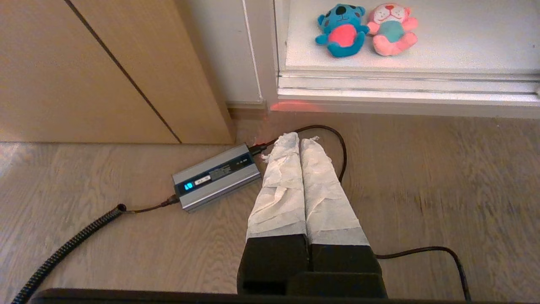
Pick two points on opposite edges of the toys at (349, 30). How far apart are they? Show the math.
True span: about 14.7 cm
Edges: (320, 27), (366, 33)
Span in the image = sqrt((366 - 320)^2 + (33 - 27)^2) = 46 px
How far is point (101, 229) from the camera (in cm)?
77.3
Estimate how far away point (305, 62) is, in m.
0.854
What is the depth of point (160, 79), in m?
0.560
